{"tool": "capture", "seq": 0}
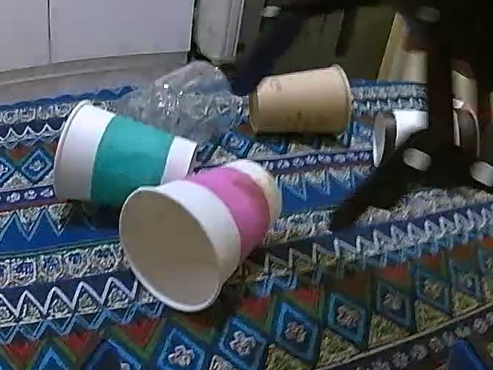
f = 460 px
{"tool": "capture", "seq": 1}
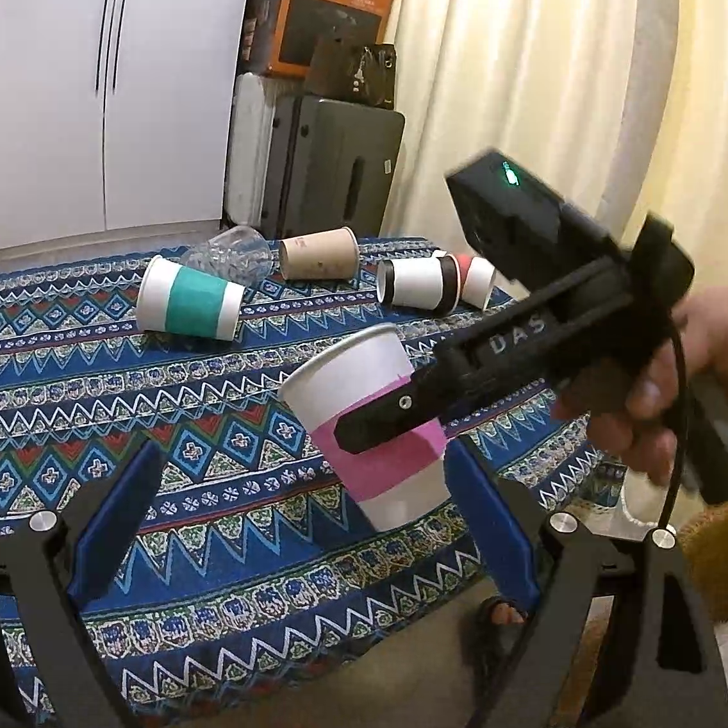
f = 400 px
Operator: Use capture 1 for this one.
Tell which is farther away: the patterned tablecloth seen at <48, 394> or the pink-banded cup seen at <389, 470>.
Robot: the patterned tablecloth
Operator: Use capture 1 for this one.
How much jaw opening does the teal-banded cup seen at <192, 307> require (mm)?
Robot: 62mm
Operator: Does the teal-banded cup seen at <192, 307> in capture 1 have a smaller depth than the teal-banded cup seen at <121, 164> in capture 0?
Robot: no
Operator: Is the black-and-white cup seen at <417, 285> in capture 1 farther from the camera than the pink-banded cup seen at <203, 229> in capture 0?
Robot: yes
